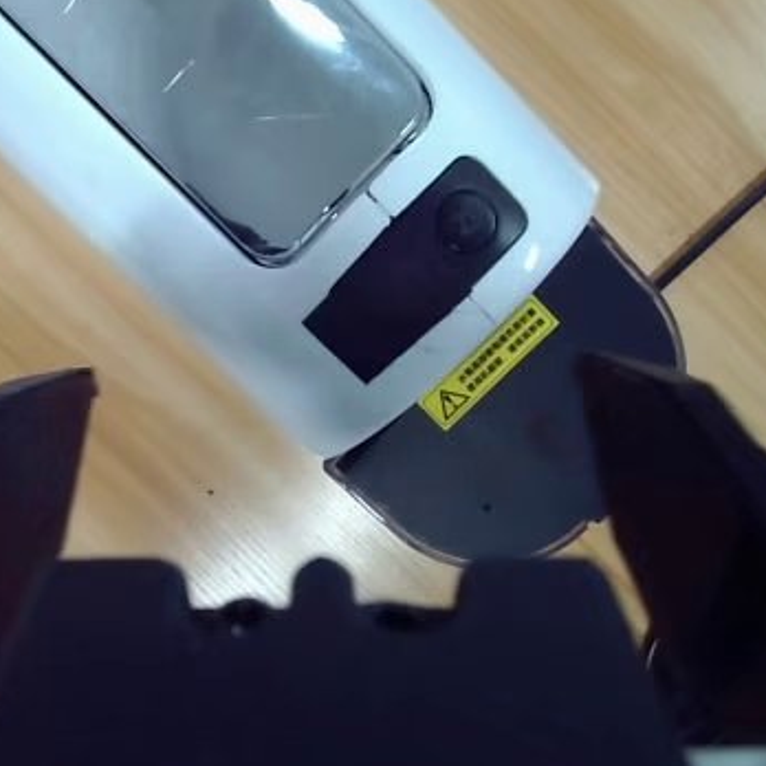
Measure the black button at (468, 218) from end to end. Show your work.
True span ≈ 1.2 cm
Edges: (468, 190), (468, 252)
Apparent span = 252 - 190 = 62 px
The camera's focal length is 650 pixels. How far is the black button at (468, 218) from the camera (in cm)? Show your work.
Distance = focal length * true span / apparent span = 650 * 1.2 / 62 = 12.6 cm
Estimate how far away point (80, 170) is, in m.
0.144
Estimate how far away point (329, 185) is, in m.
0.131
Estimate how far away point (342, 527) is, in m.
0.366
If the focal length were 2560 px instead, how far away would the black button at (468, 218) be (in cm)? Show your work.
Distance = focal length * true span / apparent span = 2560 * 1.2 / 62 = 49.5 cm
